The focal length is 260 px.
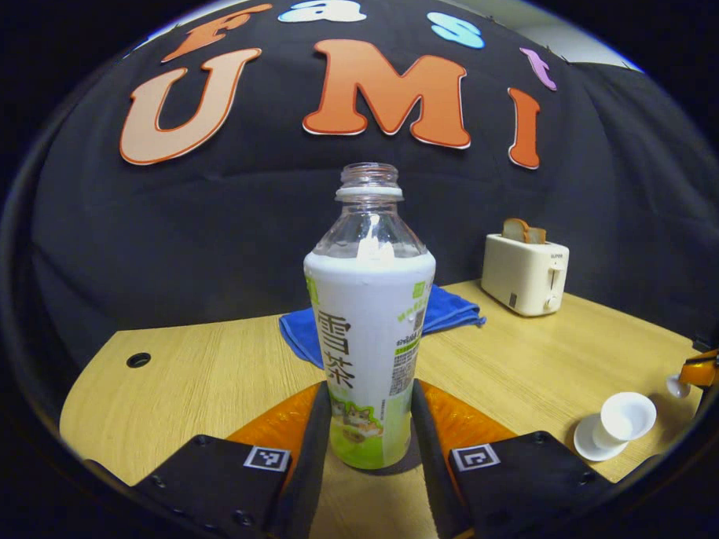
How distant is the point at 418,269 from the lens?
0.09m

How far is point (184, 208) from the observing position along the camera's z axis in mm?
367

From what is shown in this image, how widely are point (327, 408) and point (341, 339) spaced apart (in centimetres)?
5.6

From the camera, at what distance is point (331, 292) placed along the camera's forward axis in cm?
9.6

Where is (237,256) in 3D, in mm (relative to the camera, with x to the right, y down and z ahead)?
(-228, -29, 431)

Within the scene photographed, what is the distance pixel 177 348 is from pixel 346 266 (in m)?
0.46

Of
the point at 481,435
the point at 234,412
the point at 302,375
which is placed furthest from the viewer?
the point at 302,375

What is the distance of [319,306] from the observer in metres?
0.10

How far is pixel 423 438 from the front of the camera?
84mm

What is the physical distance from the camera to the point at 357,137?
418 millimetres

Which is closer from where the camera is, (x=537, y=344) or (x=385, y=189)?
(x=385, y=189)

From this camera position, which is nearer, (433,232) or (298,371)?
(298,371)

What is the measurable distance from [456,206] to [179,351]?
2.171 ft

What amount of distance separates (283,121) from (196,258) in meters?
0.33

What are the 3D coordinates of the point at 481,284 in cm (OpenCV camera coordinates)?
(31.5, 4.3, 59.5)

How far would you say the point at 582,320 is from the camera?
1.179 ft

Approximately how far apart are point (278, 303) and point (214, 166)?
1.066ft

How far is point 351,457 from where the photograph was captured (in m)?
0.13

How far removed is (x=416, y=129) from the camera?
43.9 centimetres

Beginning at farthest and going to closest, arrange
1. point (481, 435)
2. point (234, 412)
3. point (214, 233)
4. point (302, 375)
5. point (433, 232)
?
point (433, 232), point (214, 233), point (302, 375), point (234, 412), point (481, 435)

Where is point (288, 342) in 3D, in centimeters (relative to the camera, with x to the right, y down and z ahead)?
(-11.7, 13.4, 38.6)

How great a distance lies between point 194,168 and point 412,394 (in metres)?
0.49

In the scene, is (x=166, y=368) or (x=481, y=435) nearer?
(x=481, y=435)
